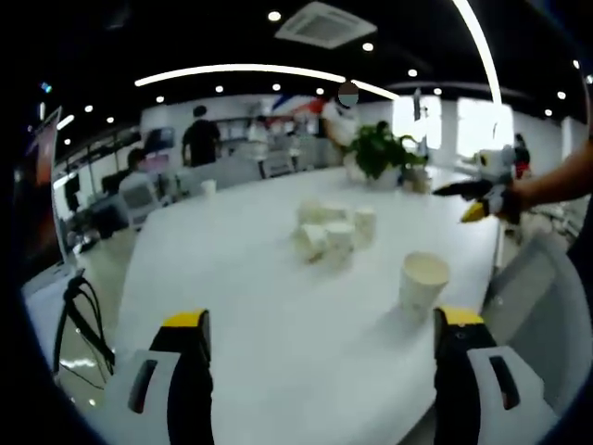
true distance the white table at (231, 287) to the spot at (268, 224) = 28.9 centimetres
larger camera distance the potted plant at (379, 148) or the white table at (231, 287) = the potted plant
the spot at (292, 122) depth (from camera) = 586.1 centimetres
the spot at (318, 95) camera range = 607.9 centimetres
